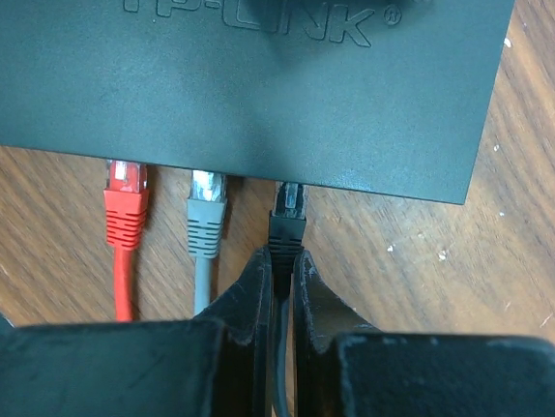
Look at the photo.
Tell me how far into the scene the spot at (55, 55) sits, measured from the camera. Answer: approximately 11.4 cm
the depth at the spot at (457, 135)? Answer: approximately 11.6 cm
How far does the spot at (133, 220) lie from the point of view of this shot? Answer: approximately 14.0 cm
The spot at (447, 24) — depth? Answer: approximately 10.9 cm
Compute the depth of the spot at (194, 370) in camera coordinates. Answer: approximately 3.2 cm
